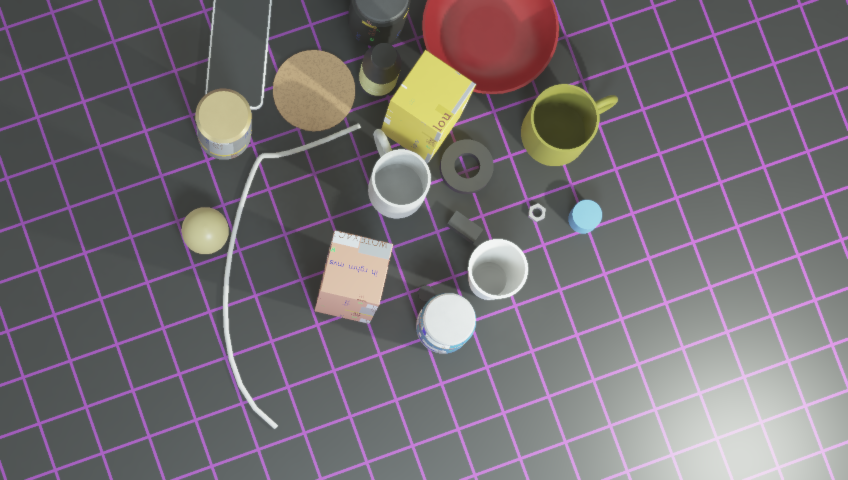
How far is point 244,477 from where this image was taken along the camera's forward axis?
9.370ft

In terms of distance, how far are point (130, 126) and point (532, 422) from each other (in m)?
0.611

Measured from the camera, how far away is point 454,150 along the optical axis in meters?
2.910

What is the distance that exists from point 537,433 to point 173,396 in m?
0.445

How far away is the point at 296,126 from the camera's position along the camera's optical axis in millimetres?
2914

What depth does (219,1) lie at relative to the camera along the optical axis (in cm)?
292.4

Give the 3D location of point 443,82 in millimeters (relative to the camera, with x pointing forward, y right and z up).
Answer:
(2732, 23, 182)

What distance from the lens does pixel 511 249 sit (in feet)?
9.251

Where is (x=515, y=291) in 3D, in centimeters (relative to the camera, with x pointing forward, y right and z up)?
(279.8, 10.8, -6.1)

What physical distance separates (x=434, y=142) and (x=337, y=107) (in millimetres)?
186

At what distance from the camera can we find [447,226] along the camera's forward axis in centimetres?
291.4

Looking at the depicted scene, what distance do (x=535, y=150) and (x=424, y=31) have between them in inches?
7.87

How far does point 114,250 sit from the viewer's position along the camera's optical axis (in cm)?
288.1

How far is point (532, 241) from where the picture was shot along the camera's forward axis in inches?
115.01

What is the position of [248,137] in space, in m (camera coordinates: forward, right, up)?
(2.855, -0.212, 0.124)

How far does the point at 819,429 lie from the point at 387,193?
1.990ft

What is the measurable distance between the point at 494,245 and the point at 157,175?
42.6 cm

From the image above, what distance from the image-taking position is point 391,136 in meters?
2.911
